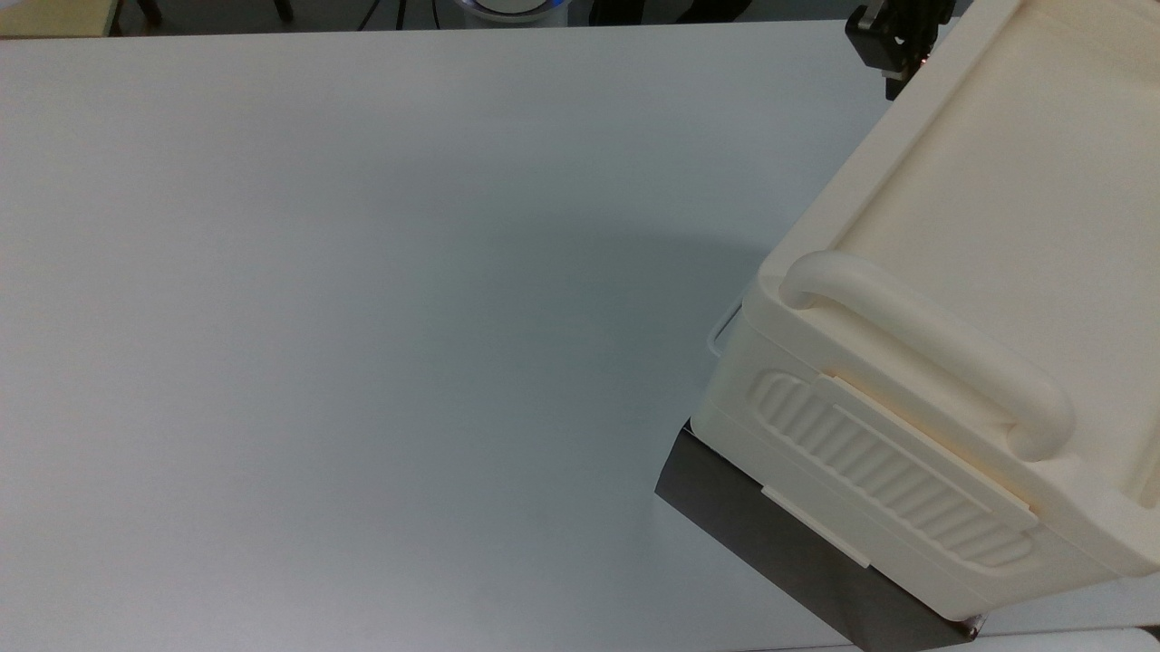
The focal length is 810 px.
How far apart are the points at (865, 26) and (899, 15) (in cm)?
3.8
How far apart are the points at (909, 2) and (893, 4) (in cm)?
1.7
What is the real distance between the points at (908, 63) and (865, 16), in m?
0.068
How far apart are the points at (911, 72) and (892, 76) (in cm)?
1.4
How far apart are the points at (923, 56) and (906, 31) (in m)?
0.046
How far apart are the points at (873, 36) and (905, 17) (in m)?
0.041
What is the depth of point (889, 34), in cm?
55.4
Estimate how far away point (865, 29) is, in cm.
54.7
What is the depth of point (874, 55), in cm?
58.9
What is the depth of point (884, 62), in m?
0.584
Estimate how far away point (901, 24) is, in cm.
57.9
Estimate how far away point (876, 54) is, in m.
0.572
